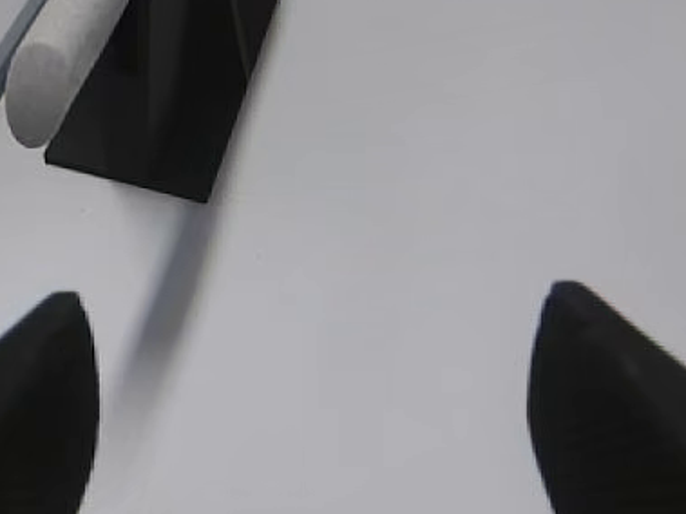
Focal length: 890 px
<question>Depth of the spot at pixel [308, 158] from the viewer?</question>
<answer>About 435mm</answer>
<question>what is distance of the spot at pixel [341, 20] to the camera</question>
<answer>About 490mm</answer>
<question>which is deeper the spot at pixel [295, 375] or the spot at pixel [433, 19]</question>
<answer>The spot at pixel [433, 19]</answer>
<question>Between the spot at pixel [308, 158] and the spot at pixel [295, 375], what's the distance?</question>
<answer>About 115mm</answer>
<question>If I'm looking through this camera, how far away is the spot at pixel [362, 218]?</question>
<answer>About 422mm</answer>
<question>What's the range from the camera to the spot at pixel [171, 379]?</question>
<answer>About 363mm</answer>
